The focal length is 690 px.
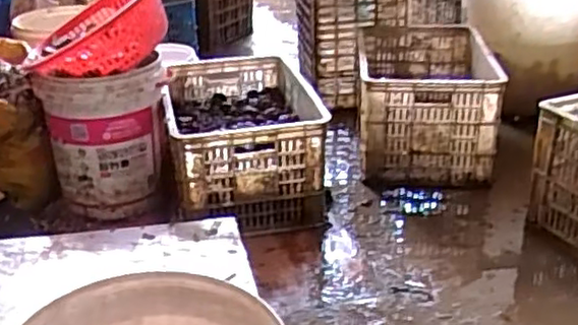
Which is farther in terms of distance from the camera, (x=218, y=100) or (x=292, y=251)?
(x=218, y=100)

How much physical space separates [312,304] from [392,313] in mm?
158

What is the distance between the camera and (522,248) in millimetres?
1746

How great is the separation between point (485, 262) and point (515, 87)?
76.5 cm

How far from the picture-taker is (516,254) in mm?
1795

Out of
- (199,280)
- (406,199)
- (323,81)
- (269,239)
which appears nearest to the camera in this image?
(199,280)

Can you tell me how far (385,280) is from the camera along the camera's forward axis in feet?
4.895

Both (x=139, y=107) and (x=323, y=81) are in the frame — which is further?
(x=323, y=81)

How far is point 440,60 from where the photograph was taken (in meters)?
2.348

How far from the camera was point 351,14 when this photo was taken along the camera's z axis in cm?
234.9

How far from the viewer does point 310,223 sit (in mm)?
1695

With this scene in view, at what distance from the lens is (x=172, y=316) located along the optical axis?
86.3 cm

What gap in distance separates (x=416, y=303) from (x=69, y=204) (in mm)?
877

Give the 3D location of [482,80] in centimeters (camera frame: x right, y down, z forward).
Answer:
(50.2, -21.3, 183.3)

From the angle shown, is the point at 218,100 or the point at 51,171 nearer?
the point at 51,171

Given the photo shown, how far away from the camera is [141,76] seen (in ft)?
5.306

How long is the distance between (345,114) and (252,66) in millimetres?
520

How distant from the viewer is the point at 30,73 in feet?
5.513

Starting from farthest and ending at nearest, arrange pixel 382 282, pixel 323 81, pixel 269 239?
pixel 323 81, pixel 269 239, pixel 382 282

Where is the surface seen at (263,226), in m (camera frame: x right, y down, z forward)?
(-0.063, 0.156, 1.685)

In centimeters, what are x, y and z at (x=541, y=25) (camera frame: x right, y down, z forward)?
(81.5, -44.3, 228.7)

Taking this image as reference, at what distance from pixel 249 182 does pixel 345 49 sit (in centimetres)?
88.6

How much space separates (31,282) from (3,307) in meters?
0.076
